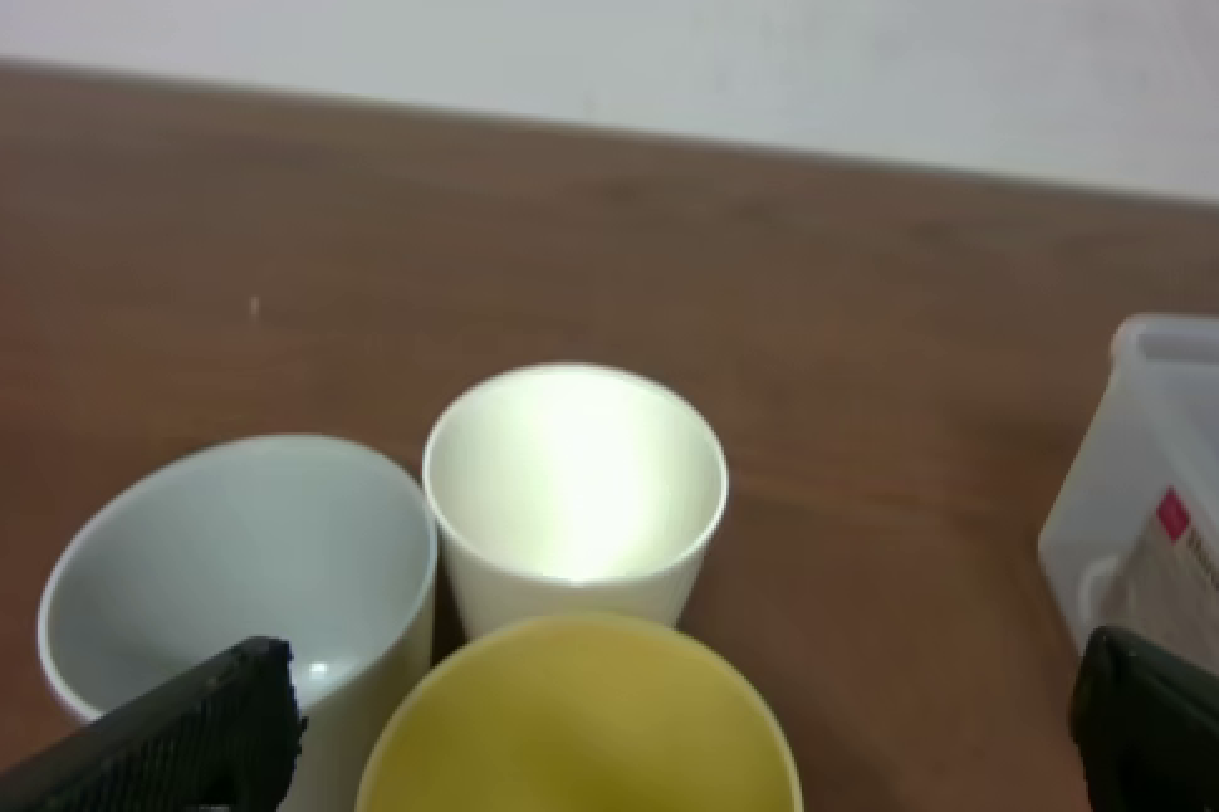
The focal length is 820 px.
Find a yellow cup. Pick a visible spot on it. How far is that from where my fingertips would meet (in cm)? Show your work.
Where the fingertips would meet: at (662, 675), depth ≈ 9.5 cm
Yellow cup: at (581, 727), depth ≈ 18.4 cm
Forward = object depth - fingertip depth = 18.4 - 9.5 = 8.9 cm
Right of the fingertips ≈ -1.9 cm
Down from the fingertips ≈ 4.3 cm
Distance = sqrt(forward^2 + right^2 + down^2) = sqrt(8.9^2 + (-1.9)^2 + 4.3^2) = 10.1 cm
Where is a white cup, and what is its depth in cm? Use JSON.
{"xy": [270, 536], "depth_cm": 21.3}
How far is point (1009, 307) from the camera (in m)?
0.447
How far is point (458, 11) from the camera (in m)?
0.525
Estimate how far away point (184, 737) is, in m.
0.074
